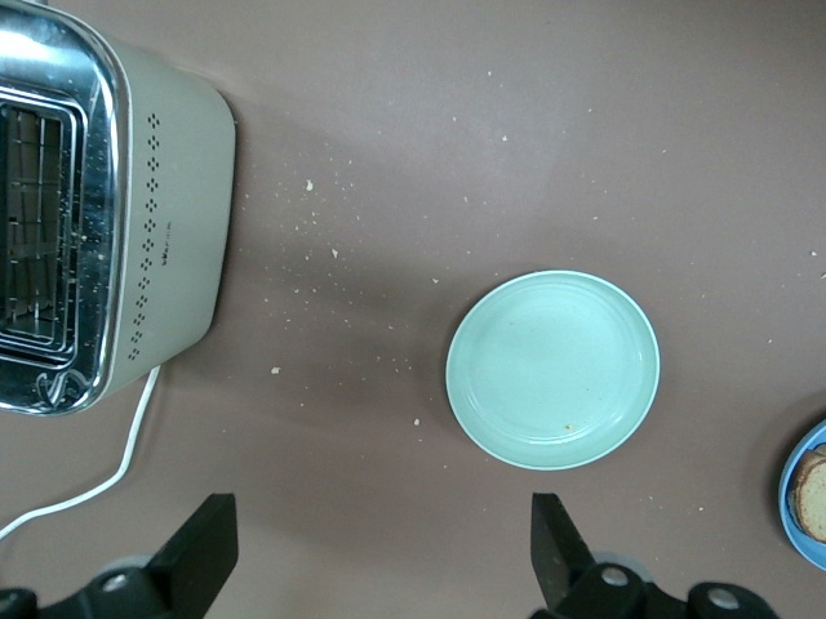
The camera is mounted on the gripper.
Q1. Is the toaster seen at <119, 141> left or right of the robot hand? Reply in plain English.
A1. With respect to the fingers, the toaster seen at <119, 141> is located on the left.

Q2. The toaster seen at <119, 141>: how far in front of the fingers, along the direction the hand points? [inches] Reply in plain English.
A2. The approach depth from the fingertips to the toaster seen at <119, 141> is about 5.2 in.

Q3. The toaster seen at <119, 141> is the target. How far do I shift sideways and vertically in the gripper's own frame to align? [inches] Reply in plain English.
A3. Aligning the claw with the toaster seen at <119, 141> in the gripper frame takes 6.3 in to the left and 5.9 in up.

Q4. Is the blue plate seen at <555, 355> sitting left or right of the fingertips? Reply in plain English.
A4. To center on the blue plate seen at <555, 355>, the arm must translate right.

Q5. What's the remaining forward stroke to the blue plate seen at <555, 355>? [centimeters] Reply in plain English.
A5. Moving straight along its axis, the tool tip reaches the level of the blue plate seen at <555, 355> after 31.8 cm.

